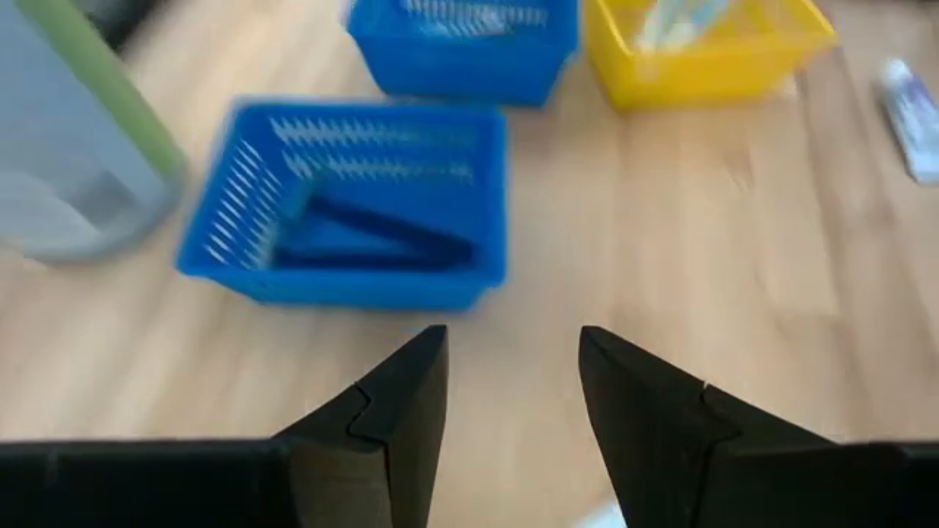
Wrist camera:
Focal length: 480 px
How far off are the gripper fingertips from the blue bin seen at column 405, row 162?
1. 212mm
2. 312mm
1.

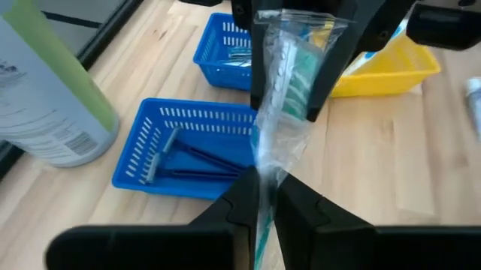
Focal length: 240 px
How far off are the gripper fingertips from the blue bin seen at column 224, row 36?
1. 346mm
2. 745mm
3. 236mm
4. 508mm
1.

